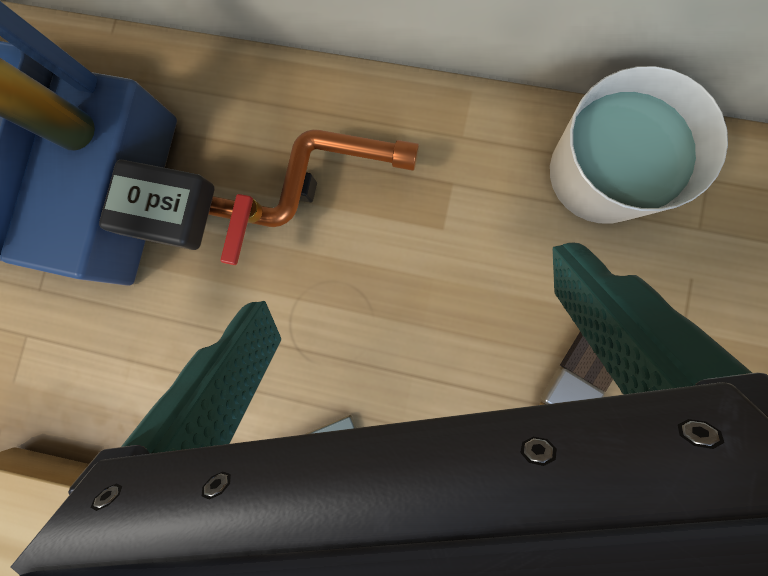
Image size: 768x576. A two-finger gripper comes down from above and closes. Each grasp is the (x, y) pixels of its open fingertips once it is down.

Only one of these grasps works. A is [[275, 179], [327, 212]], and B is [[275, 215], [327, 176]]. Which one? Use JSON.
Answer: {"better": "A", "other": "too_narrow"}

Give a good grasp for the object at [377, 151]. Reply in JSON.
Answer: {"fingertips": [[280, 161], [323, 227]]}

